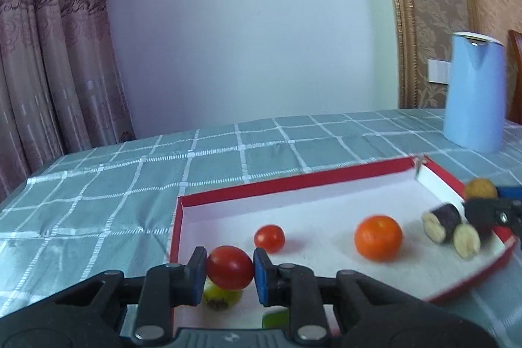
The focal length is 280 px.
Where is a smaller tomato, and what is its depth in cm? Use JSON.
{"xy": [269, 238], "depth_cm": 24.1}
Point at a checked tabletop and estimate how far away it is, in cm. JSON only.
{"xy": [109, 189], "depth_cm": 41.7}
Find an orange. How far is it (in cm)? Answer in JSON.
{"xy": [378, 238], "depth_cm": 20.6}
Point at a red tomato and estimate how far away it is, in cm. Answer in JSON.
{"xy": [230, 267], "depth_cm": 13.4}
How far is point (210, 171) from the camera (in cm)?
42.6
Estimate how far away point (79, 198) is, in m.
0.40
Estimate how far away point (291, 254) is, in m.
0.24
